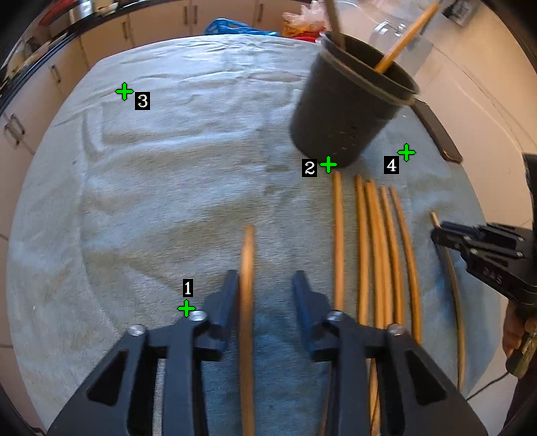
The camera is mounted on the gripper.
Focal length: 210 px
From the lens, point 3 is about 7.0 in away.
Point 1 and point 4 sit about 11.4 in from each other.
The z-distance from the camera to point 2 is 6.7 in.
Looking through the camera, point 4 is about 8.3 in away.
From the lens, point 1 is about 4.5 in away.
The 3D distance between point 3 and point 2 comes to 10.6 in.
